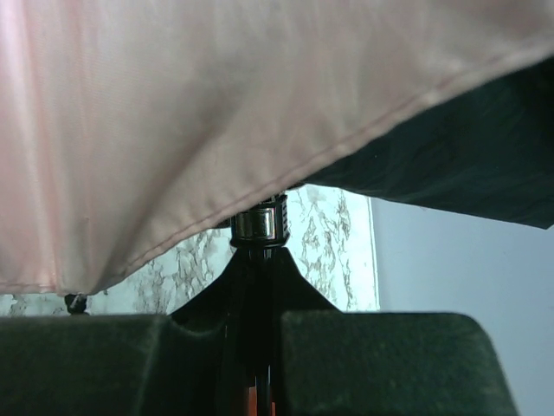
Q: camera to the point at (x=539, y=376) distance pls
A: Around 47.0 cm.
Q: Is the camera closer to the point at (x=524, y=269) than to the point at (x=437, y=306)? Write 1 for yes and 0 for no.
A: 1
Q: What's nearer the camera in this picture, the point at (x=487, y=277) or the point at (x=261, y=273)?
A: I'd say the point at (x=261, y=273).
